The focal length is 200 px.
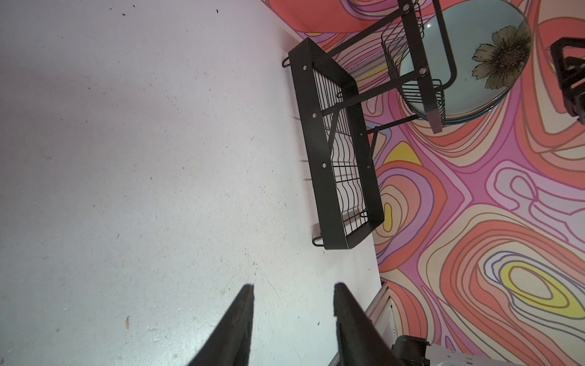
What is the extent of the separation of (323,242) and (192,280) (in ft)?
0.802

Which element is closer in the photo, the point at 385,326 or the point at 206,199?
the point at 206,199

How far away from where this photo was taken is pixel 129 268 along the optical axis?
189mm

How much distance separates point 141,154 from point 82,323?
0.141 m

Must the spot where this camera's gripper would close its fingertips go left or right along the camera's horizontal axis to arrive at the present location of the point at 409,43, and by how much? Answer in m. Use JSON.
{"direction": "right", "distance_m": 0.173}

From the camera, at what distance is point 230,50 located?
1.094 ft

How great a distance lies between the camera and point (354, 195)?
22.73 inches

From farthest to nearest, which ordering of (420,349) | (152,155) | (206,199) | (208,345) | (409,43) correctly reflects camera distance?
(420,349), (409,43), (206,199), (152,155), (208,345)

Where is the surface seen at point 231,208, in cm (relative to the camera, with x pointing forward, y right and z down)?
(28.4, -8.6, 3.6)

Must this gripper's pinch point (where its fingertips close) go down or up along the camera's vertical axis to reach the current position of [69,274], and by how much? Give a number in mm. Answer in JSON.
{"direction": "down", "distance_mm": 19}

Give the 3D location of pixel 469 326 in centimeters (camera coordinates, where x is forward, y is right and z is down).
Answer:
(57.2, 49.4, 38.5)

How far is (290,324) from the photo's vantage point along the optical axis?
0.329m

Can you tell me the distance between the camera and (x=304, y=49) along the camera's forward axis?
0.407 m

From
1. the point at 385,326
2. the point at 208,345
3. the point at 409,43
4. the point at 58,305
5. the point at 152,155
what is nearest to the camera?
the point at 208,345

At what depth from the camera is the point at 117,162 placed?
0.643ft

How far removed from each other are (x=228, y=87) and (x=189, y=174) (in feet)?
0.480

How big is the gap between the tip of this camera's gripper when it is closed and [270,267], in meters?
0.239

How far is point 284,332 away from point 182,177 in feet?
0.861

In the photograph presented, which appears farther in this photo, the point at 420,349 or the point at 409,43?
the point at 420,349

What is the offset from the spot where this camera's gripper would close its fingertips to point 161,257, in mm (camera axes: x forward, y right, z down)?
(114, -136, 24)

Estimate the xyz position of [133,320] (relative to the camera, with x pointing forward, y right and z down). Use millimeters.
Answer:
(184, -145, 118)

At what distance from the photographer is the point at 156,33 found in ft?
0.804

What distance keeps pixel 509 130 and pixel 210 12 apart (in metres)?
0.730

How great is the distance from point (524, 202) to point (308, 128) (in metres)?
0.574

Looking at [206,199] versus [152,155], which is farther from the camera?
[206,199]

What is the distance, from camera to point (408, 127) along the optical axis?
0.680 metres

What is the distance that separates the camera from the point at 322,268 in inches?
16.71
